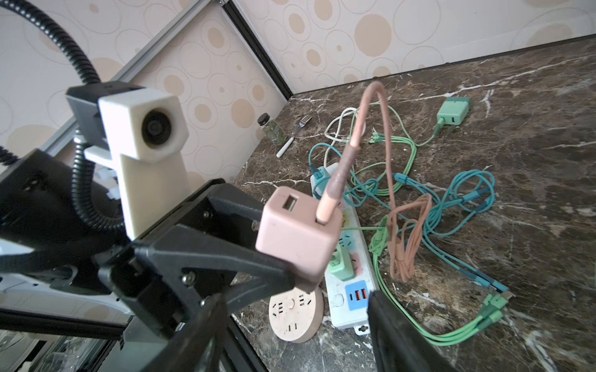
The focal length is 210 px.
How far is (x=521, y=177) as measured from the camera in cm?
30.0

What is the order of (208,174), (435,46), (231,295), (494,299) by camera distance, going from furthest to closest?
(208,174)
(435,46)
(494,299)
(231,295)

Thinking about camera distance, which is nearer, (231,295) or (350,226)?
(231,295)

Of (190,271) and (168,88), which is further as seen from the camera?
(168,88)

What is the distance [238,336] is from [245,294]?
0.394 meters

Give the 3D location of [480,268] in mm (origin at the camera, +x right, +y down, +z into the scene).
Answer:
(240, 105, 273)

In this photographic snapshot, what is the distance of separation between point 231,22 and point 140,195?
85.2cm

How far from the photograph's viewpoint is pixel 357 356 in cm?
29.7

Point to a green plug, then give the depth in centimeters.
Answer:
(340, 264), 30.3 centimeters

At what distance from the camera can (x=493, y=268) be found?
0.267m

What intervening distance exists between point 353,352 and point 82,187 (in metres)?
0.358

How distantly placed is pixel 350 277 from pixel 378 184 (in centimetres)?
18.6

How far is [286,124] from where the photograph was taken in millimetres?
797

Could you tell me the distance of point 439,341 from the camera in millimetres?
257

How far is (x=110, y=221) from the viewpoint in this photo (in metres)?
0.153

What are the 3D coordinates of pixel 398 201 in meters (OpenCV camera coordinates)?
(0.186, 0.032, 0.384)

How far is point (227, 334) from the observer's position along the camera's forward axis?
1.446 feet

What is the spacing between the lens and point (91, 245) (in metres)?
0.157
